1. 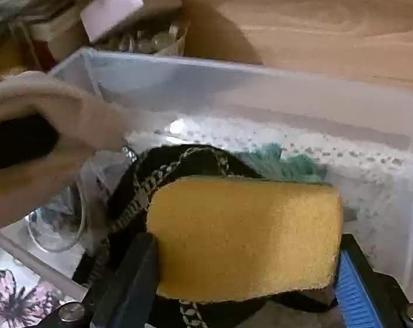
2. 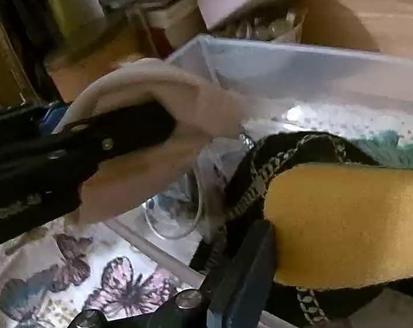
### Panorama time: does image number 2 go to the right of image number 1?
no

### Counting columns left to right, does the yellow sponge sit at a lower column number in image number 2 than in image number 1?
no

